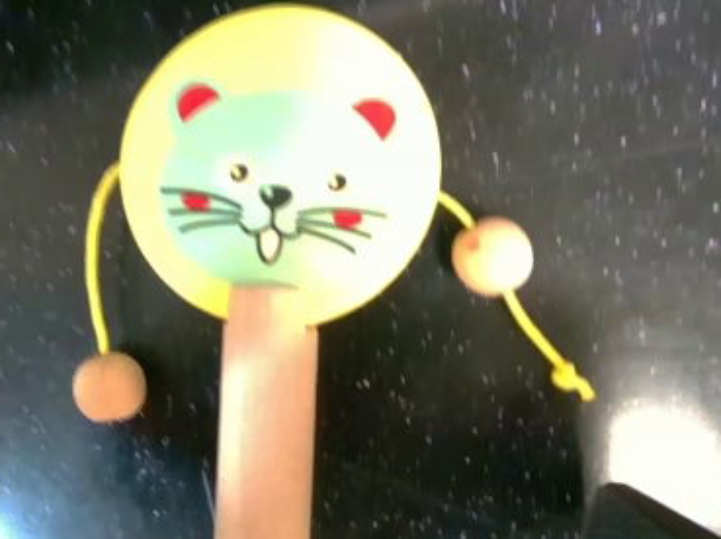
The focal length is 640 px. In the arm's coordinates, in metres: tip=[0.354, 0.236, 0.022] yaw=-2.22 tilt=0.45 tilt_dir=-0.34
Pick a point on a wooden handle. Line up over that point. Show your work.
Wooden handle: pixel (260, 481)
Where the gripper would land: (289, 487)
Error right in the image: about -0.005 m
Error up in the image: about 0.003 m
Image right, in the arm's axes = (cos(yaw), sin(yaw)) = (cos(-2.22), sin(-2.22)) = (-0.605, -0.797)
Image up, in the arm's axes = (-sin(yaw), cos(yaw)) = (0.797, -0.605)
Move = error right * image right + error up * image up = -0.005 * (-0.605, -0.797) + 0.003 * (0.797, -0.605) = (0.005, 0.002) m
New position = tip + move = (0.354, 0.236) + (0.005, 0.002) = (0.359, 0.238) m
Length of the move = sqrt(0.005^2 + 0.002^2) = 0.005 m
Already lined up (within 0.02 m)? 0.005 < 0.02, so yes
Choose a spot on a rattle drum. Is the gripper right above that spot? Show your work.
Rattle drum: pixel (274, 198)
Where the gripper would land: (289, 487)
Error right in the image: about -0.004 m
Error up in the image: about 0.045 m
Image right, in the arm's axes = (cos(yaw), sin(yaw)) = (cos(-2.22), sin(-2.22)) = (-0.605, -0.797)
Image up, in the arm's axes = (-sin(yaw), cos(yaw)) = (0.797, -0.605)
Move = error right * image right + error up * image up = -0.004 * (-0.605, -0.797) + 0.045 * (0.797, -0.605) = (0.038, -0.024) m
New position = tip + move = (0.354, 0.236) + (0.038, -0.024) = (0.392, 0.212) m
Length of the move = sqrt(0.038^2 + (-0.024)^2) = 0.045 m
Lined up (within 0.02 m)? 0.045 >= 0.02, so no
